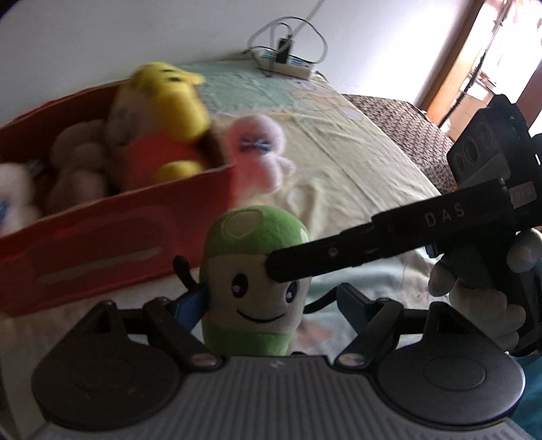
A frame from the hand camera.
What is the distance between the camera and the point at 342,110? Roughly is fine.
About 55 cm.
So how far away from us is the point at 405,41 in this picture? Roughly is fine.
About 77 cm.
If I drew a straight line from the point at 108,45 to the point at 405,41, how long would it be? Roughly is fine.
About 111 cm.
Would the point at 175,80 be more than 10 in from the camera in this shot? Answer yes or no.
No.
